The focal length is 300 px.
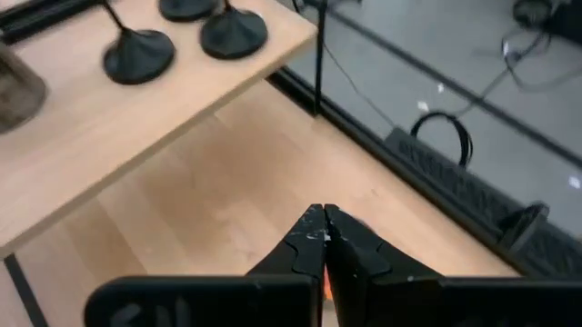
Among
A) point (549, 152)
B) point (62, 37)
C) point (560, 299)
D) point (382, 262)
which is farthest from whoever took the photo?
point (549, 152)

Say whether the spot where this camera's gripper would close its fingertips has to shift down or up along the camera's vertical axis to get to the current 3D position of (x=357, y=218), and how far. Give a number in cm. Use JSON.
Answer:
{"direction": "down", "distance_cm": 4.5}

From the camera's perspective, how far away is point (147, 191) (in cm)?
37.8

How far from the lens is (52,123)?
0.820 feet

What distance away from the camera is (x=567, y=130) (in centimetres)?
142.9

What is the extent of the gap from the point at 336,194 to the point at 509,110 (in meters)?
1.591

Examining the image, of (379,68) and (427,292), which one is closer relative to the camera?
(427,292)

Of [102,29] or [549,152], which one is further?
[549,152]

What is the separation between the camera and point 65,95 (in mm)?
264

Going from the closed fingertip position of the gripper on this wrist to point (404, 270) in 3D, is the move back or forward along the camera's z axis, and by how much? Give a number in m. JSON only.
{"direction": "back", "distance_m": 0.050}

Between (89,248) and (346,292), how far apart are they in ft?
1.236

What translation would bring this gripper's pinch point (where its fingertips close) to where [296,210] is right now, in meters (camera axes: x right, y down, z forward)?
(-0.005, 0.036, 0.252)

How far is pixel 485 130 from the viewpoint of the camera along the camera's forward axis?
4.750 ft

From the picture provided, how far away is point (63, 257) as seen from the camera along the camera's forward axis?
34.0cm

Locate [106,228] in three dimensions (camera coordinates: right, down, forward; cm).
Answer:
(-22.7, 7.6, 35.5)

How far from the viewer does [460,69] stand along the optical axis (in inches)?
65.26

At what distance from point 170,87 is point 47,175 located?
11.9 cm

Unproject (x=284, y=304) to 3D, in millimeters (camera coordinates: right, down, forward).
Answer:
(-1, 17, 35)

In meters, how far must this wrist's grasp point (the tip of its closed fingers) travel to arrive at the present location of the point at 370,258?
0.045

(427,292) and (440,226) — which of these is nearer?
(427,292)

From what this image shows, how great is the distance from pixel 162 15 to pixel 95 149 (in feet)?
0.560

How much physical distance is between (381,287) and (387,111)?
1.578m

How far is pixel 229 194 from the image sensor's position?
0.373 m

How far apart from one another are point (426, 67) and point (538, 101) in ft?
1.927

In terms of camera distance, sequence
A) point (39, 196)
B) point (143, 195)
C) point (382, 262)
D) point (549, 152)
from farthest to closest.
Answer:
point (549, 152)
point (143, 195)
point (39, 196)
point (382, 262)

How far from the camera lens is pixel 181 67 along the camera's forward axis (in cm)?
27.8

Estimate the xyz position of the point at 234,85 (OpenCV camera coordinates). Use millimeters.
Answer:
(-53, -73, 265)
